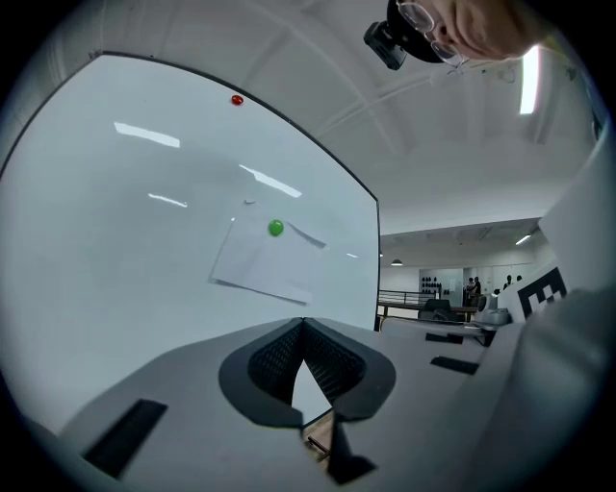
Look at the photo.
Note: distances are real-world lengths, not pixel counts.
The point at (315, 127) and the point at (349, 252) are 8.5ft apart.
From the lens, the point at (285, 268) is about 0.9ft away.
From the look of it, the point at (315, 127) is 6.7ft from the camera.
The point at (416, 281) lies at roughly 14.6ft from the camera.
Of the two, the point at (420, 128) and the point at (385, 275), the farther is the point at (385, 275).
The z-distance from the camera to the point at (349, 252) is 1.5ft.
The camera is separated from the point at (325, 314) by 1.1ft.
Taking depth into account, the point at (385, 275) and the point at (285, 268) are 19.5ft apart.
